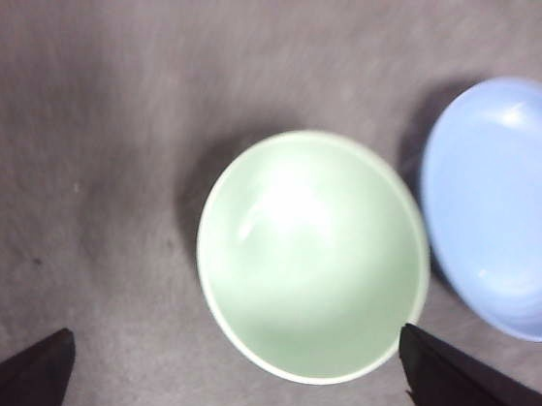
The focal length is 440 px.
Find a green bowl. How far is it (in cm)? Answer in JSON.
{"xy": [311, 254], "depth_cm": 28.9}
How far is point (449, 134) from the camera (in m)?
0.327
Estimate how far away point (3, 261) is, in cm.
23.9
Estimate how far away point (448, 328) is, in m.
0.320
